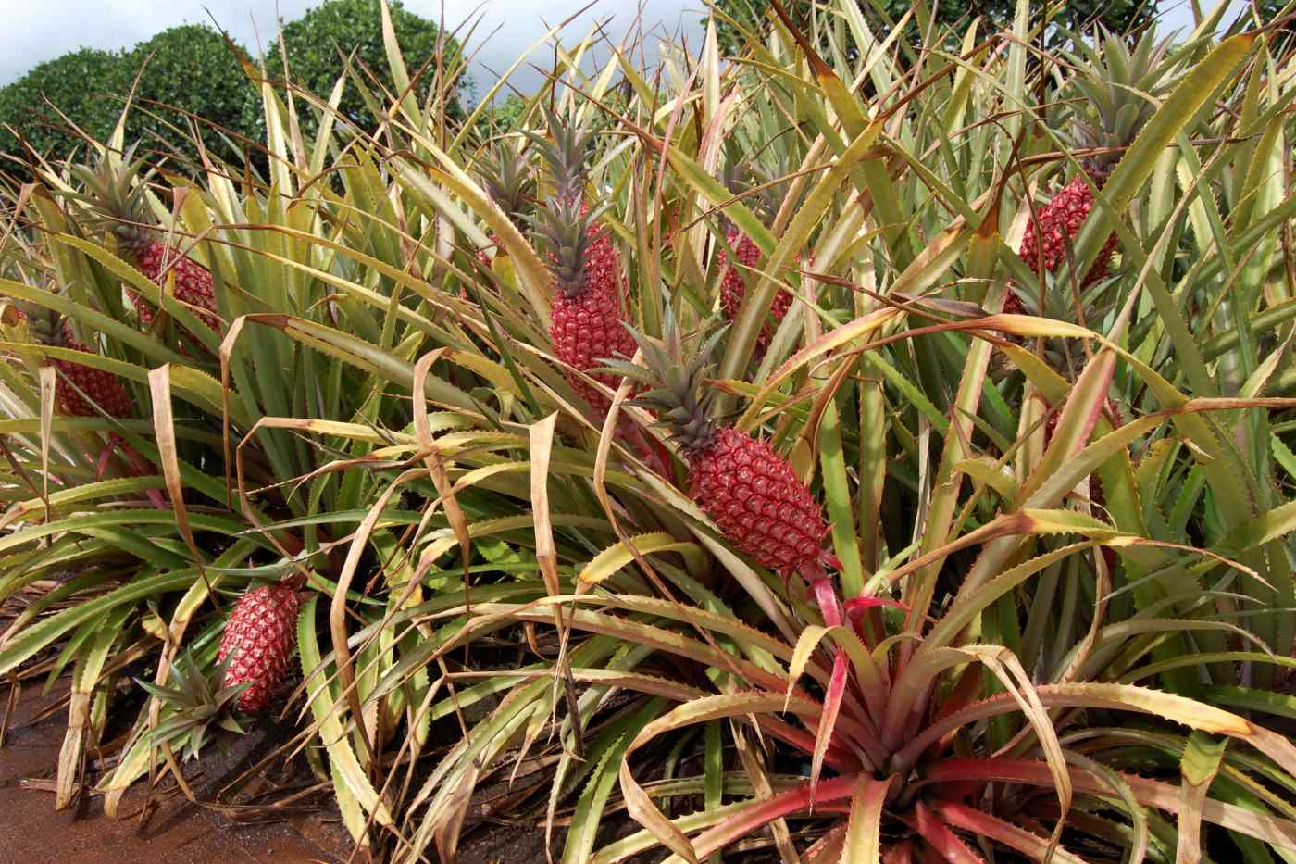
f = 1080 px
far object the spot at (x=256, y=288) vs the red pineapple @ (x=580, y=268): The spot at (x=256, y=288).
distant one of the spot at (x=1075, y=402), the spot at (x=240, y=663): The spot at (x=240, y=663).
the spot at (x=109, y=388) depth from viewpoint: 1.59 meters.
